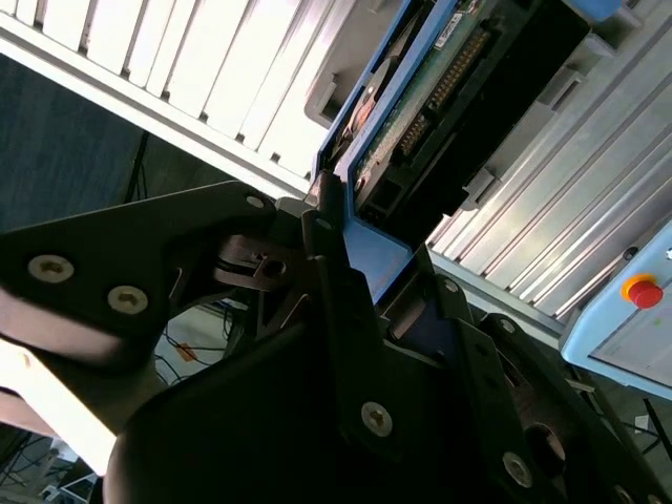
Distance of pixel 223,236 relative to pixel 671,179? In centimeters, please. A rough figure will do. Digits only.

50

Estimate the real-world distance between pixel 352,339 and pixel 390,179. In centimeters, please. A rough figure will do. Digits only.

6

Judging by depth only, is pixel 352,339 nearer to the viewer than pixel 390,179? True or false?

true

